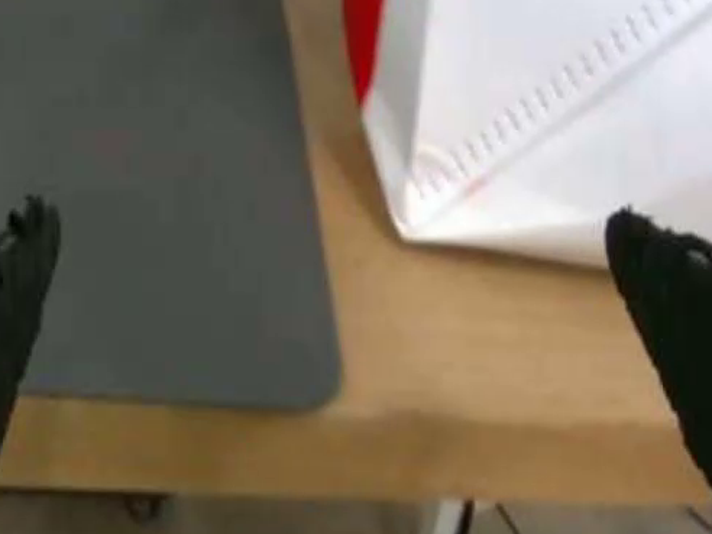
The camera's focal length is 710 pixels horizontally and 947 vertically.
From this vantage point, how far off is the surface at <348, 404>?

0.168m

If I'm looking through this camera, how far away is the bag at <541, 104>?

0.205m

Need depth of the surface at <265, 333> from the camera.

0.183m

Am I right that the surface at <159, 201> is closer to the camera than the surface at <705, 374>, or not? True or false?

false

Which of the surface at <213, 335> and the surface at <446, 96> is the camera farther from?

the surface at <446, 96>

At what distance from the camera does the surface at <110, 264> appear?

0.197m

